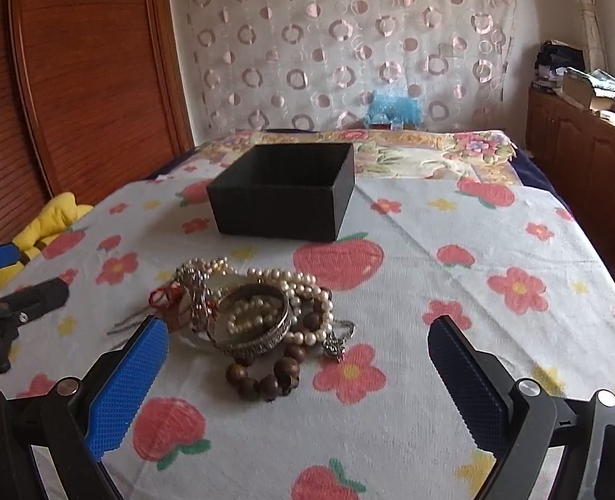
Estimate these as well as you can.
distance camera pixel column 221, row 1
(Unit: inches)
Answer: The camera sees pixel column 221, row 1 at a depth of 65.7 inches.
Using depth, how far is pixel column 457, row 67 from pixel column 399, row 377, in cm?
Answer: From pixel column 457, row 67 to pixel column 399, row 377 it is 212.0 centimetres.
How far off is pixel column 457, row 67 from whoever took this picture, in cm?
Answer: Pixel column 457, row 67 appears at a camera distance of 165.1 centimetres.
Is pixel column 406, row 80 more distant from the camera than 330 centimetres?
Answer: No.
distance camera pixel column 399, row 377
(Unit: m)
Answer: Pixel column 399, row 377 lies at roughly 0.180 metres from the camera.
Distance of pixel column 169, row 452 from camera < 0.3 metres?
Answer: Yes.
